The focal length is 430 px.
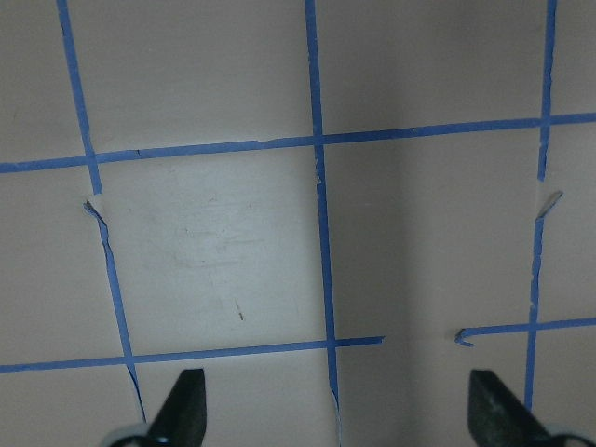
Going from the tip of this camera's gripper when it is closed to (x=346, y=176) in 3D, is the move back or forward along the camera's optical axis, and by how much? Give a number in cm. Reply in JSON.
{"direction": "forward", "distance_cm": 30.7}

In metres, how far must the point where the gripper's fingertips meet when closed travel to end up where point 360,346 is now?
0.372

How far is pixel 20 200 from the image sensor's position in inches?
18.33

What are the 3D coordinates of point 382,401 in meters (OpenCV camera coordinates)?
(0.101, 0.219, 0.536)

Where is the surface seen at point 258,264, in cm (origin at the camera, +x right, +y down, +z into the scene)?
(-4.8, 4.4, 48.9)

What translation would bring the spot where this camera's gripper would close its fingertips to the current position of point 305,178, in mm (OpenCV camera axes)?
(-7, -108, 307)

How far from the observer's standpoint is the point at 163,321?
50.4cm

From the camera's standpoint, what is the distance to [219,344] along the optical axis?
512 mm

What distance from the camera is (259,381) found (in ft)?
1.723

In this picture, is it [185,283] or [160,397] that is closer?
[185,283]

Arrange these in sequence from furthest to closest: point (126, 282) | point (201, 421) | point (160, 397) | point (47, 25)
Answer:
point (160, 397)
point (126, 282)
point (47, 25)
point (201, 421)

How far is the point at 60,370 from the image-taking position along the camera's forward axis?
515 mm

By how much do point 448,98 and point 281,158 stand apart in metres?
0.185

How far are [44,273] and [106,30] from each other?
0.272 meters

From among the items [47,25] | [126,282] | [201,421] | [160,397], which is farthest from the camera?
[160,397]

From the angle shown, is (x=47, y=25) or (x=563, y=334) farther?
(x=563, y=334)

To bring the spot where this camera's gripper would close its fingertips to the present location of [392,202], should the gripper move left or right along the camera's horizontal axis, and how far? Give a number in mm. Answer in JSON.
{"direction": "right", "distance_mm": 89}

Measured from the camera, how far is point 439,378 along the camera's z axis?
529mm

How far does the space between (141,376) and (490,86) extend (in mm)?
513

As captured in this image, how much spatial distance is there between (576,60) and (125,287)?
0.543 m

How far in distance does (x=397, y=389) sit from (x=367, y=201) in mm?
240

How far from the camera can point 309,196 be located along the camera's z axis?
47.2 centimetres

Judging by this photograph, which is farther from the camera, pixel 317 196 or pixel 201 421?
pixel 317 196

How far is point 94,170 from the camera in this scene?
46.0 centimetres

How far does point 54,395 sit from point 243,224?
31.7cm

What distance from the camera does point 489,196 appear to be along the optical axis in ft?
1.559

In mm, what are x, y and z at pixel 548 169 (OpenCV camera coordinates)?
(269, -61, 469)
